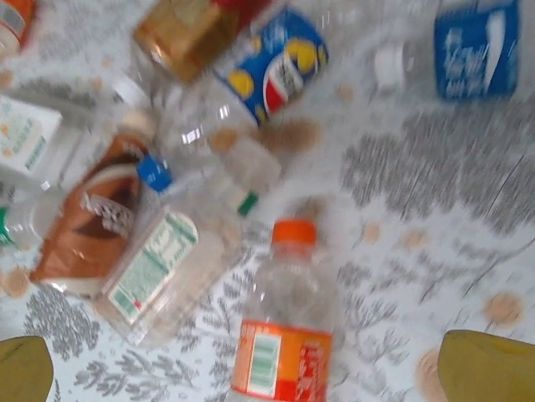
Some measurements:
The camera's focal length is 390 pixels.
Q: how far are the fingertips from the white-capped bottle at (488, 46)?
24.9 cm
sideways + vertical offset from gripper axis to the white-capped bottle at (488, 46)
15.4 cm to the right and 5.8 cm up
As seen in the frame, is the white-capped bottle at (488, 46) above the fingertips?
yes
